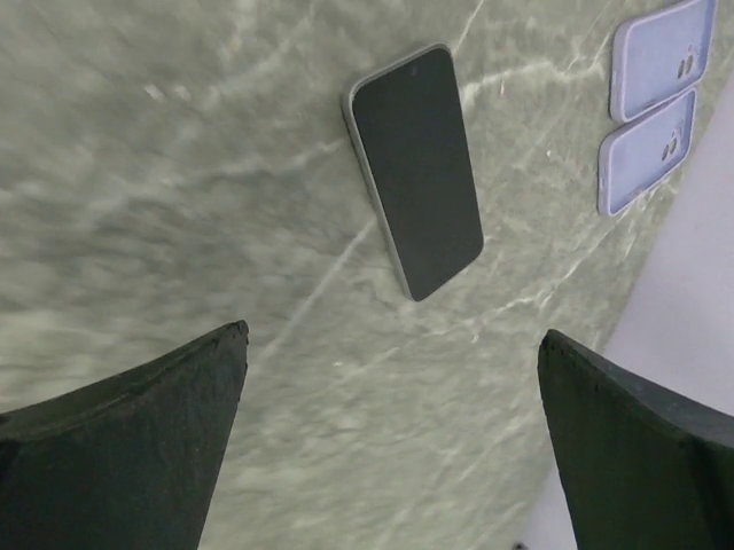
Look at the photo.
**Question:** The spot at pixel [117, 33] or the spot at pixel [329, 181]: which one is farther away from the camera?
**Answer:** Probably the spot at pixel [329, 181].

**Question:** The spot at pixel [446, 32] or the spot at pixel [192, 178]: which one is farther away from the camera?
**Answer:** Probably the spot at pixel [446, 32].

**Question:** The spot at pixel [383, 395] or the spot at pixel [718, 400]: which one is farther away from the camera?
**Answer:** Probably the spot at pixel [718, 400].

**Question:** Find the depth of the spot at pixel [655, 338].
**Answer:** Maybe 0.549 meters.

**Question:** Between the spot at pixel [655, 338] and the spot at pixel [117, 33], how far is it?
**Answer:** Somewhere around 0.584 meters.

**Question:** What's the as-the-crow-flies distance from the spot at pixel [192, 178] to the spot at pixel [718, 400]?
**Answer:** Around 0.554 meters.

